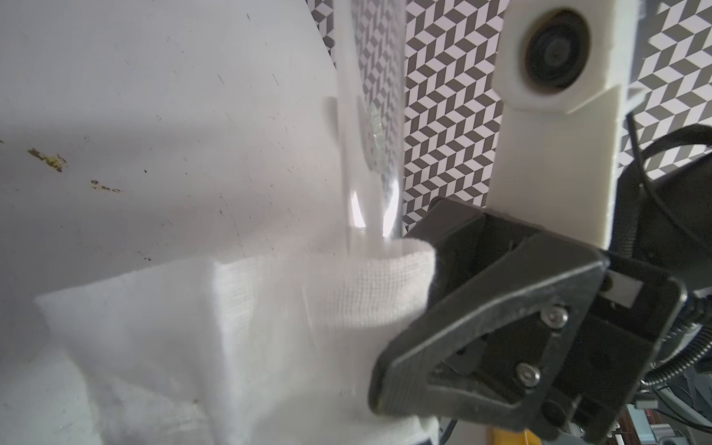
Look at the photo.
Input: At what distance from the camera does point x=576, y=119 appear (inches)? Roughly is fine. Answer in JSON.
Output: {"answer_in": 4}
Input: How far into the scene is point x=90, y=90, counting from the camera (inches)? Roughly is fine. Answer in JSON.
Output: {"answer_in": 8}
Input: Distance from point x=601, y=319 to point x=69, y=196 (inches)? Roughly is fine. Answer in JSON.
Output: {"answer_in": 10}
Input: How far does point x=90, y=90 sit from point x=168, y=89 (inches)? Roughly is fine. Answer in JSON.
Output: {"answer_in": 2}
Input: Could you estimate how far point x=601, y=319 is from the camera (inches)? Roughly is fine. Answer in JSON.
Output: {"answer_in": 4}
